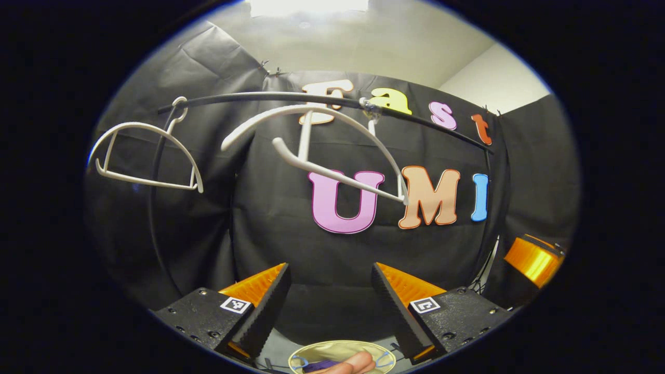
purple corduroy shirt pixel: not found
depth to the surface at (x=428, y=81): 158.9 centimeters
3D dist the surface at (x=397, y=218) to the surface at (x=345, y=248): 24.8 centimeters
